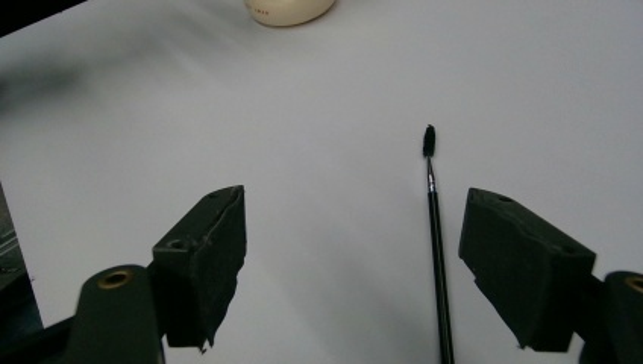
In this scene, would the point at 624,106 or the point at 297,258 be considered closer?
the point at 297,258

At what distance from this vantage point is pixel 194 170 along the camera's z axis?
0.246 meters

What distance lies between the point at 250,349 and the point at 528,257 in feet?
0.467

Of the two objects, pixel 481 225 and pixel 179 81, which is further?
pixel 179 81

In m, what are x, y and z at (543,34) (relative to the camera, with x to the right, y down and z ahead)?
(0.184, -0.122, 0.270)

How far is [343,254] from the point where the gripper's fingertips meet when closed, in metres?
0.083

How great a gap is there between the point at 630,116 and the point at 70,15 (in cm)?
62.2

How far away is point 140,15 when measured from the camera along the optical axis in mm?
418

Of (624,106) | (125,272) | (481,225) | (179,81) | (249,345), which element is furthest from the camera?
(179,81)

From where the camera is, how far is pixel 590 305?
6.5 centimetres

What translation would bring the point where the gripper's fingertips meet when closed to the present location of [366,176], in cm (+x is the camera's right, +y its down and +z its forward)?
(2.1, -1.0, 10.4)

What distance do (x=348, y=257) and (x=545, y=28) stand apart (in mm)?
258

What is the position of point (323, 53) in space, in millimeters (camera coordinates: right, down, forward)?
(3, -119, 305)

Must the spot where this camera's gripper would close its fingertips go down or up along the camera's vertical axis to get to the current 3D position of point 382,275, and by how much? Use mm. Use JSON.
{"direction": "down", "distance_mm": 44}

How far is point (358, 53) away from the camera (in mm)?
296

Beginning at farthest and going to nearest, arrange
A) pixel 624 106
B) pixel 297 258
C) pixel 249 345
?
1. pixel 624 106
2. pixel 297 258
3. pixel 249 345

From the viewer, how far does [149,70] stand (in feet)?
1.116

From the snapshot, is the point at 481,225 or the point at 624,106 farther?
the point at 624,106

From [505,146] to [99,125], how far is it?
1.101 ft

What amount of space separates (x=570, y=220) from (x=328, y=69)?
0.686ft

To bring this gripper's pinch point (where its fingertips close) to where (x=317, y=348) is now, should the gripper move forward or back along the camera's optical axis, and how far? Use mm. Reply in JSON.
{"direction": "forward", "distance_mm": 49}

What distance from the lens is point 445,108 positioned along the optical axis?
24.0 cm

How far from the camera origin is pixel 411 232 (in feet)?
0.617

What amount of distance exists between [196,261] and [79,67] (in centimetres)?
41.4

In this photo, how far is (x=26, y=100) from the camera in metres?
0.346

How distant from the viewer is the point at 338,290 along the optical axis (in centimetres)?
17.6

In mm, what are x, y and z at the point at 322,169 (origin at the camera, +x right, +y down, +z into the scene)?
(1, -9, 226)
